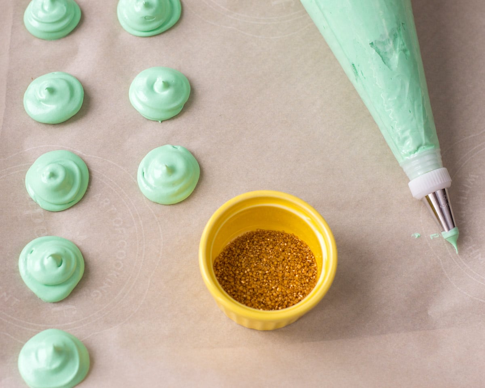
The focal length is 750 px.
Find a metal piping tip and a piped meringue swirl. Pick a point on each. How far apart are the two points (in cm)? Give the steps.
Metal piping tip: at (443, 214), depth: about 43.2 cm
Piped meringue swirl: at (51, 267), depth: about 41.4 cm
Gap across the image: about 22.4 cm
Depth gap = 43.2 - 41.4 = 1.8 cm
Total distance = sqrt(gap across the image^2 + depth gap^2) = sqrt(22.4^2 + 1.8^2) = 22.5 cm
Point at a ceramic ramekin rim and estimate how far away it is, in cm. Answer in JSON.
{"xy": [270, 313], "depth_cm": 38.7}
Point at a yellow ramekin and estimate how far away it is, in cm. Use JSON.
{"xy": [274, 220], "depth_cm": 42.8}
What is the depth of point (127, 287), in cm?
42.5
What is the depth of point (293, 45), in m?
0.470
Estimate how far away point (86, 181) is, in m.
0.440
